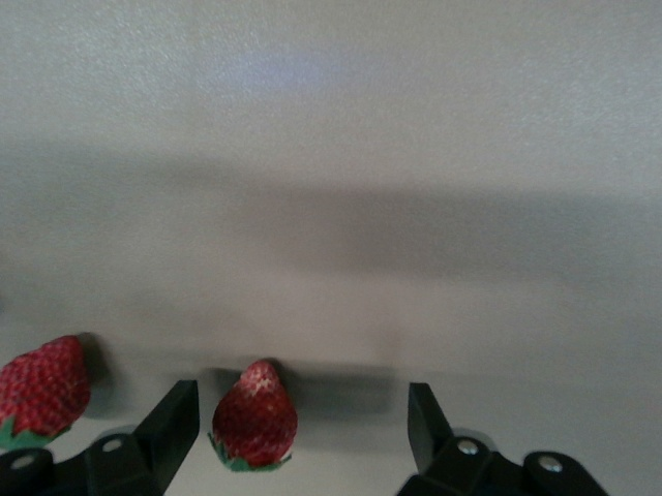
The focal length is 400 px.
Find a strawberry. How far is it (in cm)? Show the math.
Position in the image: (256, 419)
Edge pixels: (232, 387), (276, 467)
Apparent size = √((276 − 232)² + (467 − 387)²) = 91 px
Physical size ≈ 3.2 cm
Depth = focal length × physical size / apparent size = 400 × 3.2 / 91 = 14.1 cm
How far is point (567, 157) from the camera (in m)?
0.133
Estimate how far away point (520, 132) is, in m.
0.131
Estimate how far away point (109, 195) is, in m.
0.138
